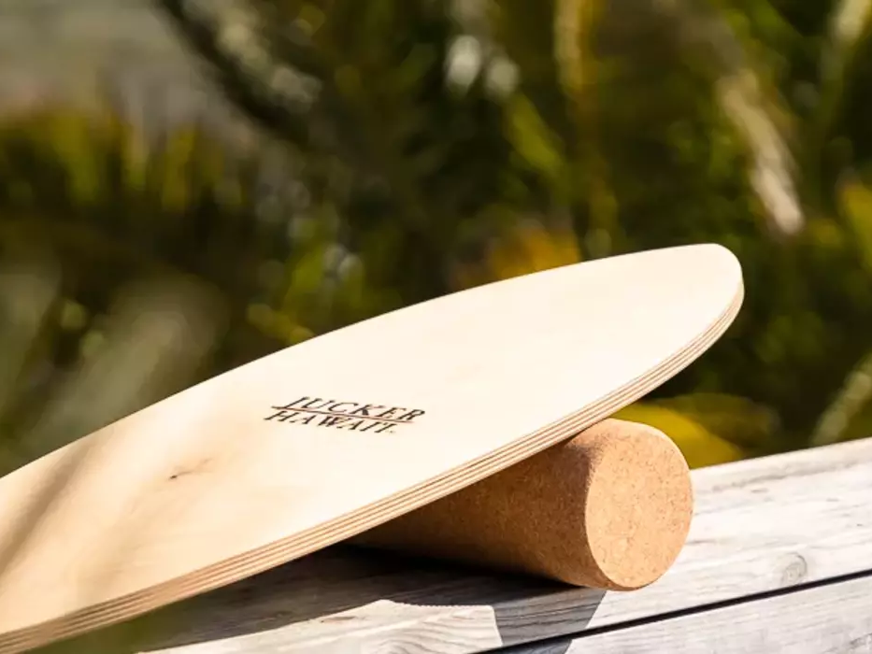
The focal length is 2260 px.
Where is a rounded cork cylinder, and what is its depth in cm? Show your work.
Location: (563, 515)
Endpoints: (355, 544), (691, 493)
Apparent span = √((691 - 355)² + (544 - 493)²) = 340 px
Physical span ≈ 26.0 cm
Depth = focal length × physical span / apparent span = 2260 × 26.0 / 340 = 172.8 cm
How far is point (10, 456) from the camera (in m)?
0.99
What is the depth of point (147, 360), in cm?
98.1
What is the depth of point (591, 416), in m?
1.69
